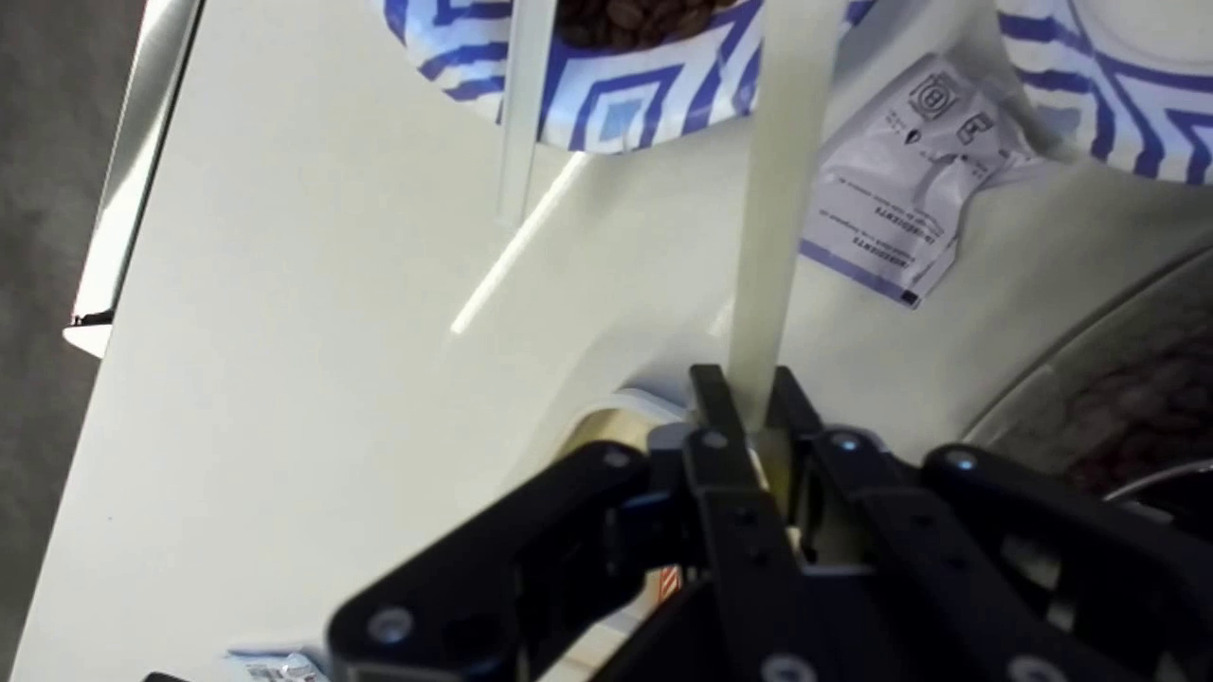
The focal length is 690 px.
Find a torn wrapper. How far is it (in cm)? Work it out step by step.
Pixel: (901, 179)
Opposite edges: (831, 269), (985, 93)
Apparent size = sqrt((985 - 831)^2 + (269 - 93)^2) = 234 px
Actual size: about 7.1 cm
Depth = focal length * actual size / apparent size = 690 * 7.1 / 234 = 20.9 cm
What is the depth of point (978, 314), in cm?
25.7
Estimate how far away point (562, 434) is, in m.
0.315
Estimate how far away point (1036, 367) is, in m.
0.267
